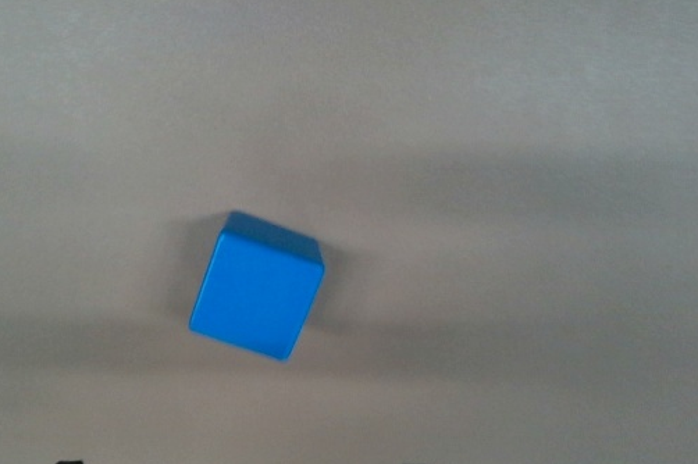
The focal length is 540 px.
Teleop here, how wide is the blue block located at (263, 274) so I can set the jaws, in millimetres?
From the image, the width of the blue block located at (263, 274) is estimated at 49 mm.
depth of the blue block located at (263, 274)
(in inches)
From the lens, the blue block located at (263, 274) is about 9.4 in away.
